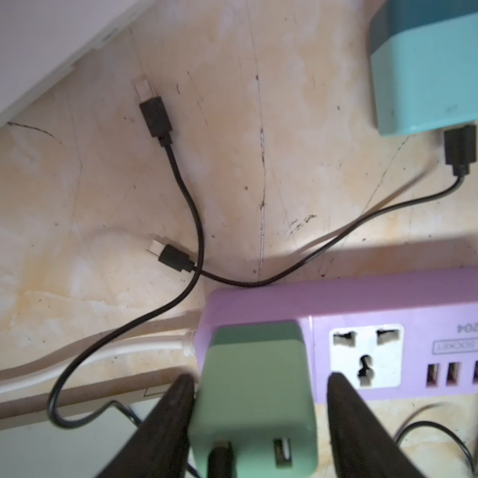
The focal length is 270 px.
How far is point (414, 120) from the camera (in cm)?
10.1
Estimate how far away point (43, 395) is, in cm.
17.9
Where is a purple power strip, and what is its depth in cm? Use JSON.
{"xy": [410, 302], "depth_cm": 12.2}
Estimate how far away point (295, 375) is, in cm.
9.3
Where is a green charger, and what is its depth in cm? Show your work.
Pixel: (252, 418)
Edges: (195, 402), (312, 399)
Size in pixels = sqrt((312 - 195)**2 + (402 - 399)**2) = 117 px
Actual size ~ 3.8 cm
Depth = focal length * actual size / size in pixels = 270 * 3.8 / 117 = 8.8 cm
